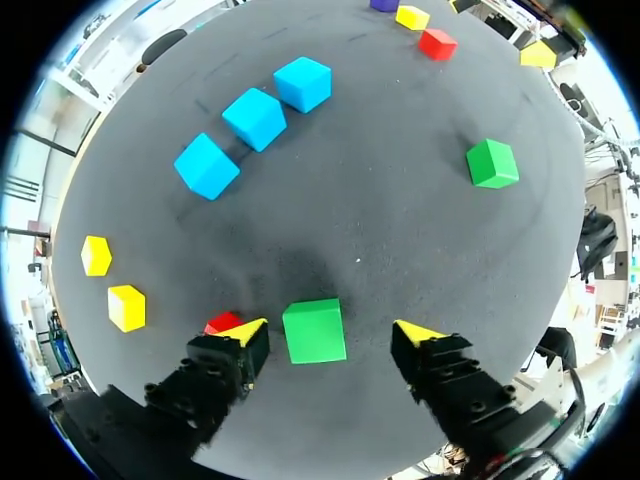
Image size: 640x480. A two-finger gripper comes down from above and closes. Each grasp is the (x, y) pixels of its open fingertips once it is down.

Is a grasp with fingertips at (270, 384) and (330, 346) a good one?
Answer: No

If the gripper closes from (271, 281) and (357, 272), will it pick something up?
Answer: No

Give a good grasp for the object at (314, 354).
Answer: [[275, 325], [359, 321]]

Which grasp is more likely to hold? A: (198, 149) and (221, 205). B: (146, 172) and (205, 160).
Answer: A

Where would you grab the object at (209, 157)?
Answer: [[174, 182], [257, 175]]

